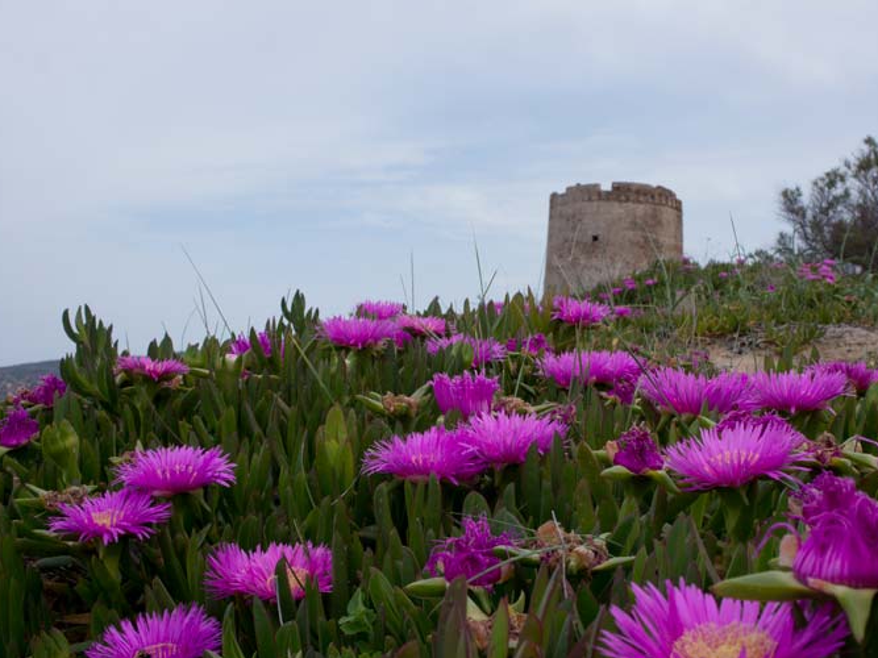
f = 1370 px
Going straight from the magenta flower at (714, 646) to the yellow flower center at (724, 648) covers 0.4 cm.
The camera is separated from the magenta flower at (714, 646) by 48.7 cm.
